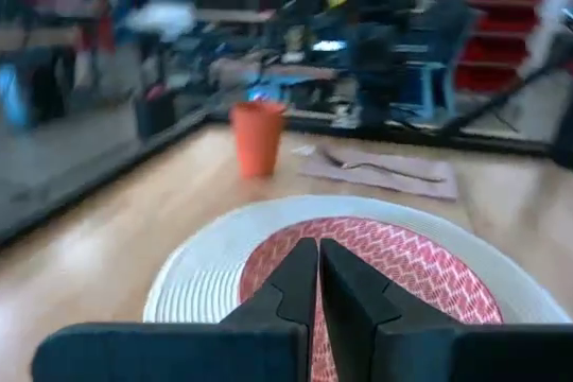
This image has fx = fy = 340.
Compared with 3.7 cm, is the orange cup wider?
yes
Given that the orange cup won't move, must the pink napkin at column 366, row 175 go left or right to reach it?
left
